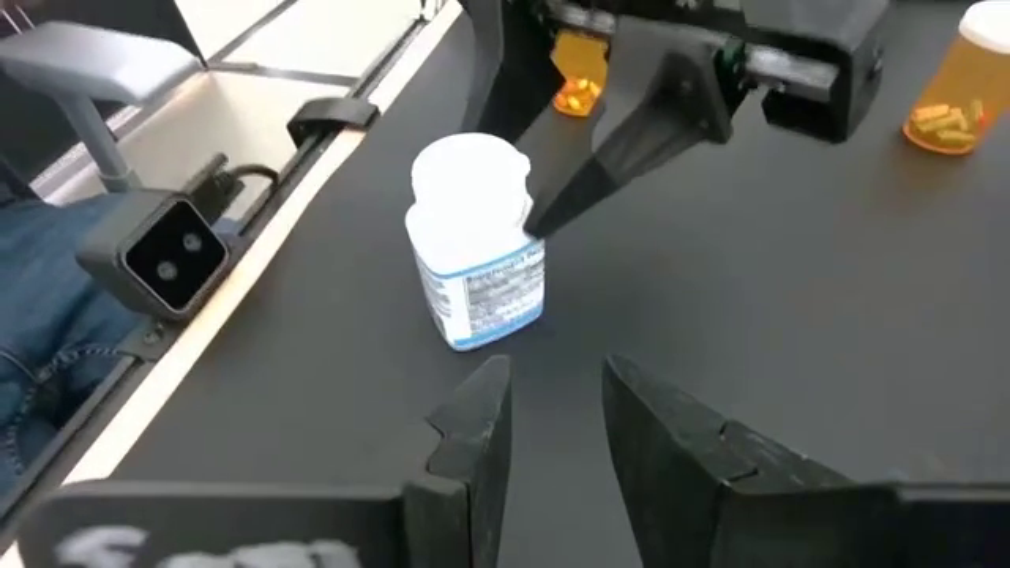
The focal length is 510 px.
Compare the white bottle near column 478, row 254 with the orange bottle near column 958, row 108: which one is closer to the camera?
Between the white bottle near column 478, row 254 and the orange bottle near column 958, row 108, the one that comes first in depth is the white bottle.
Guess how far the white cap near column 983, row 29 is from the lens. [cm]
The range from the camera to the white cap near column 983, row 29 is 25.8 centimetres.
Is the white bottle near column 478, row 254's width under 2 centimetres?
no
